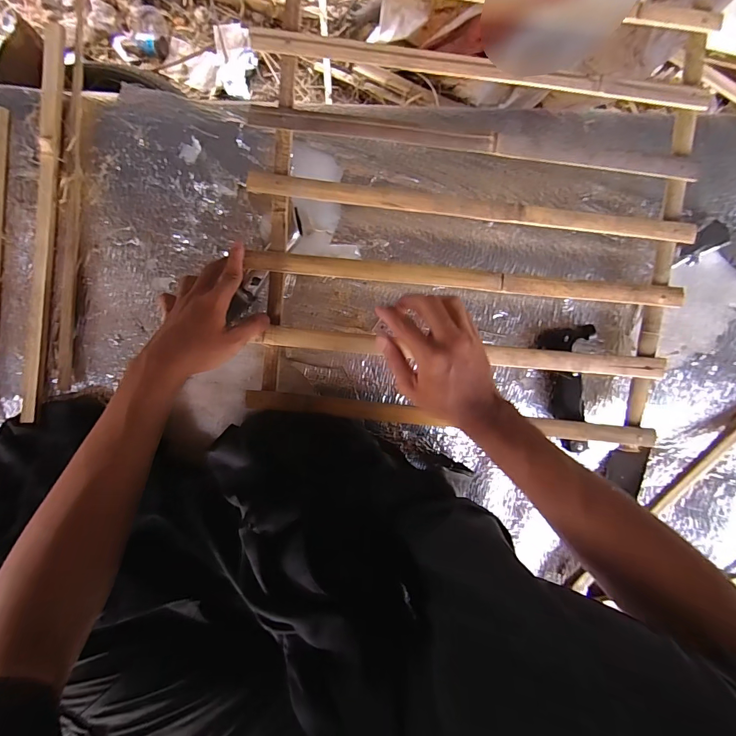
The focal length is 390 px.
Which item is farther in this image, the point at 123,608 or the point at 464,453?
the point at 464,453

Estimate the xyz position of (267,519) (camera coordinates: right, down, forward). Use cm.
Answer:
(-10.2, 15.0, 37.6)

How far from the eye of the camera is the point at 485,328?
50.9cm

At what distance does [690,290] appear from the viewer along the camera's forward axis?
524 millimetres

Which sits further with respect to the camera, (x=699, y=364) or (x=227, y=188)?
(x=699, y=364)

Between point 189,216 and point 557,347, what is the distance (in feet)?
1.638

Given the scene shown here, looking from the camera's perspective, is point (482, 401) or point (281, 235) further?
point (281, 235)

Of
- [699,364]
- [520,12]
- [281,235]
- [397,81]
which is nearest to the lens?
[281,235]

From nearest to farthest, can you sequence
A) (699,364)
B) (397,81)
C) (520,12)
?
(699,364)
(520,12)
(397,81)

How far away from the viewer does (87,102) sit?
0.467 m

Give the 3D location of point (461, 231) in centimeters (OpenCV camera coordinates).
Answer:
(11.4, -17.3, 49.7)

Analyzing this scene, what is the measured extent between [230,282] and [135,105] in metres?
0.298

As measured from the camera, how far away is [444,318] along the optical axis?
38.5 centimetres

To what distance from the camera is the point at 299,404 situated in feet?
1.484

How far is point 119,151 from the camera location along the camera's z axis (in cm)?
47.6

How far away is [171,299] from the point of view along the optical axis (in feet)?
1.407

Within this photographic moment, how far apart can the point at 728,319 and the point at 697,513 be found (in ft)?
0.842

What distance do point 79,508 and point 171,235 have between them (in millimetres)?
341

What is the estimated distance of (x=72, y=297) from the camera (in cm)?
46.6

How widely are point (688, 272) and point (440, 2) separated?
0.904 m

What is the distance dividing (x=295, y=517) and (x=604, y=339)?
439 millimetres

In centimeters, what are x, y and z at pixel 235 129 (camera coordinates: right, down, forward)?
(-17.4, -31.2, 48.6)

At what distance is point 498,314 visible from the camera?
0.507 metres
